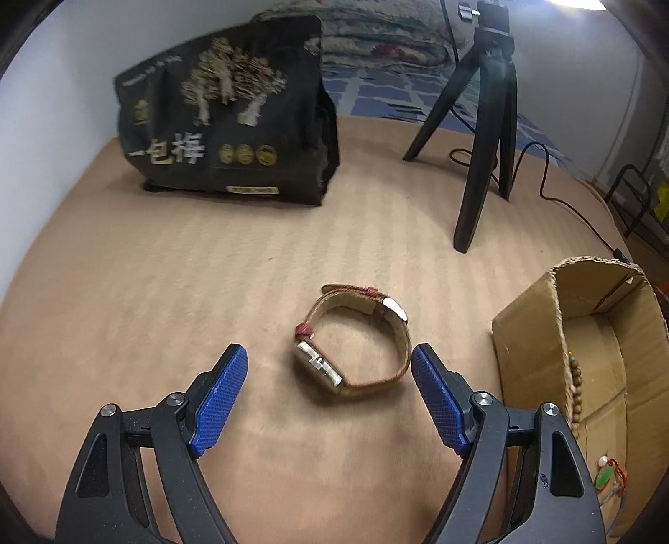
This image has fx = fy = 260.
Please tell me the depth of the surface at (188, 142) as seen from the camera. 17.7 cm.
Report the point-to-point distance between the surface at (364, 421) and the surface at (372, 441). 1.2 cm.
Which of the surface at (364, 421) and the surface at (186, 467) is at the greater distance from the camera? The surface at (364, 421).
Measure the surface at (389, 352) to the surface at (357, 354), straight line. 1.8 cm.
